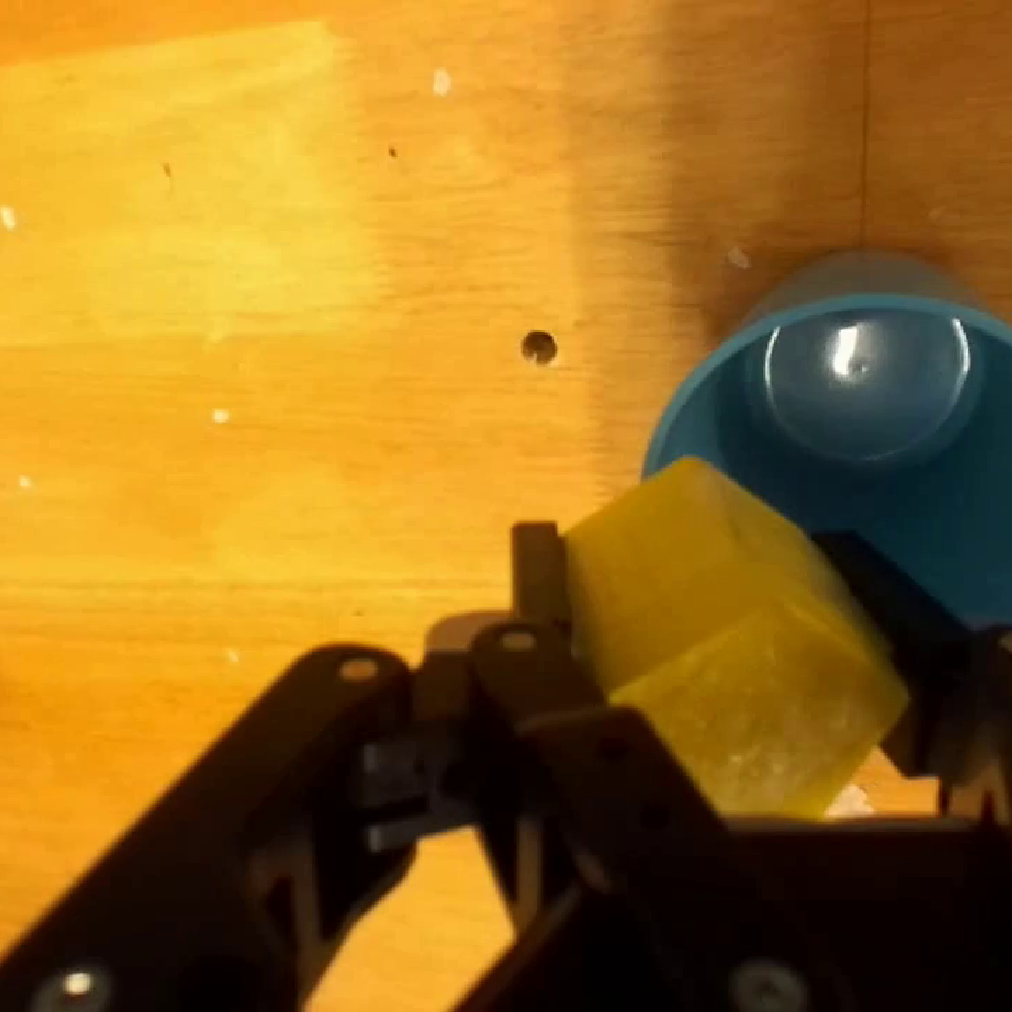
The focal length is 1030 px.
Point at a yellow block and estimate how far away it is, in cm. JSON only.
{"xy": [730, 641], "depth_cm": 12.7}
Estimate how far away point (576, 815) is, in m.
0.088
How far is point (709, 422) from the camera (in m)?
0.238
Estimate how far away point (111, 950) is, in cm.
7.8
